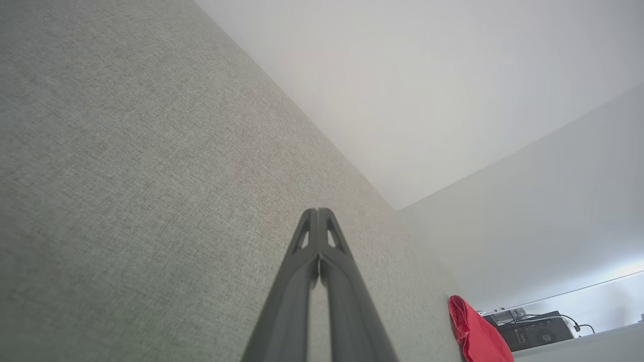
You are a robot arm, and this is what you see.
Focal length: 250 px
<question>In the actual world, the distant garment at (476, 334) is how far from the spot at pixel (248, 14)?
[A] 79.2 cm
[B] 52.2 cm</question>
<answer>A</answer>
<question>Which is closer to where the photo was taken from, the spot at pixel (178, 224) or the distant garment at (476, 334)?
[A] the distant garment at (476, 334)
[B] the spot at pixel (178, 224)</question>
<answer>B</answer>
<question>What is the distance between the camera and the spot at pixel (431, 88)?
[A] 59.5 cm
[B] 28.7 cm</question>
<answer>A</answer>
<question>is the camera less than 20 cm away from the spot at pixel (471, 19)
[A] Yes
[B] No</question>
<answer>B</answer>
